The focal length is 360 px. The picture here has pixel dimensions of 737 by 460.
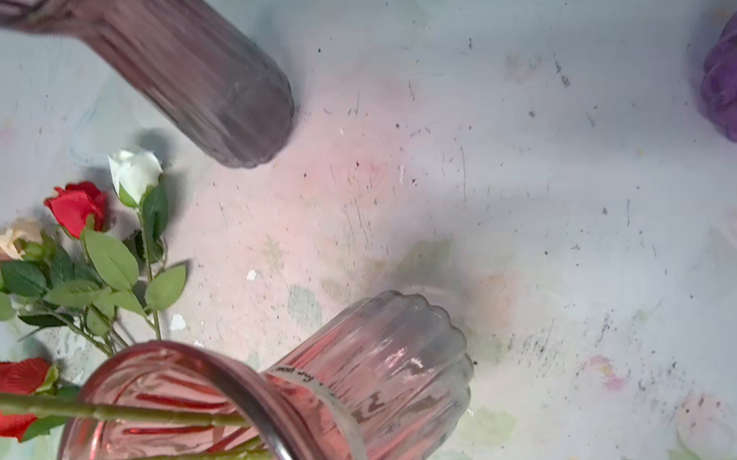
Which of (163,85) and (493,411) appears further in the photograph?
(493,411)

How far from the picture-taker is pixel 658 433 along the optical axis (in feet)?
0.89

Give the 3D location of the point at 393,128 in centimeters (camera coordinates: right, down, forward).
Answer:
(2.0, -8.3, 34.4)

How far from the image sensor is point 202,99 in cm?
26.1

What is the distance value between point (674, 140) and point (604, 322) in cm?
13.5

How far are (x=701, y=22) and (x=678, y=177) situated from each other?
4.18 inches

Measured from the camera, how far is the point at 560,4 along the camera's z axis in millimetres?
332

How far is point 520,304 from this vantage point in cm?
30.2

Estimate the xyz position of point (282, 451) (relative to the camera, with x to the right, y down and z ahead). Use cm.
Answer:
(-1.9, 4.6, 7.4)

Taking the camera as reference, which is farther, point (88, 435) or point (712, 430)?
point (712, 430)

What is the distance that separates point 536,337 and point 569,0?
253mm

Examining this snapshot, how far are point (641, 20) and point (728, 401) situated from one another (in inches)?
10.56

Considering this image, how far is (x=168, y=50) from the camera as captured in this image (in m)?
0.22

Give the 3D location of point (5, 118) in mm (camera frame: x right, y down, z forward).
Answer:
(-482, -138, 452)

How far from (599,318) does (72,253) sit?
53.7cm

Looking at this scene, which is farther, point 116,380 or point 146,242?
point 146,242

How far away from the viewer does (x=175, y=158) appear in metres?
0.39

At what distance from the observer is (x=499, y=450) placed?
28.8cm

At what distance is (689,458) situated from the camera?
26.7cm

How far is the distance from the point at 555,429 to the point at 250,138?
0.33 meters

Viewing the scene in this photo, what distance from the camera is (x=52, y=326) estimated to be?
36.7cm

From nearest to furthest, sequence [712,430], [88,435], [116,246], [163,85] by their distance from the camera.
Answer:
[88,435] → [163,85] → [712,430] → [116,246]

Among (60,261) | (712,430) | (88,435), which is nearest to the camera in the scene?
(88,435)
